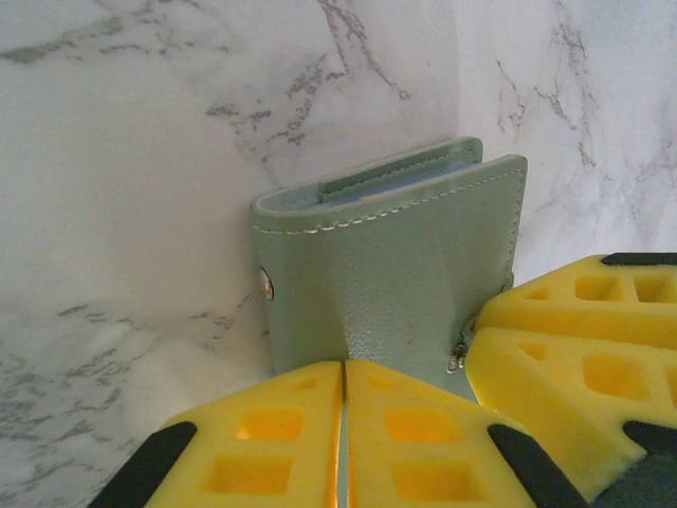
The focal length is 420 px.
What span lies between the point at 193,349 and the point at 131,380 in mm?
12

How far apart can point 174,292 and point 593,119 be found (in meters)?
0.20

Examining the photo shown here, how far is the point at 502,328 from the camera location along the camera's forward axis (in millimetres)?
108

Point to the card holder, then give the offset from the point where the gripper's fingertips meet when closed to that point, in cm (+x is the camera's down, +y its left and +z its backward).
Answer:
(391, 266), offset (-2.7, -1.0, 0.9)

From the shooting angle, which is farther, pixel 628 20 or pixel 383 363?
pixel 628 20

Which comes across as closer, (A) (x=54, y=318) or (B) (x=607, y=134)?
(A) (x=54, y=318)

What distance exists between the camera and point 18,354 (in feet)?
0.20

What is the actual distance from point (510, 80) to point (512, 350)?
0.09 metres

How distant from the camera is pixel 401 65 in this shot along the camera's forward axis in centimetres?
9.8

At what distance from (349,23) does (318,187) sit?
0.113 ft

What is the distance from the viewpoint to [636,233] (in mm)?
301

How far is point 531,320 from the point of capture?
0.342 feet

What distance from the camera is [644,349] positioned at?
0.09 metres

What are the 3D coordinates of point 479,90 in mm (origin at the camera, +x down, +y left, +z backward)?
(-48, -42, -122)

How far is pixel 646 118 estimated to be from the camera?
23.9cm

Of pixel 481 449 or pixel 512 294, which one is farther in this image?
pixel 512 294

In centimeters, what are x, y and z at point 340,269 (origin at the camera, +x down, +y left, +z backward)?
(0.3, -0.1, -7.9)

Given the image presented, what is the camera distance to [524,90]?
0.455ft
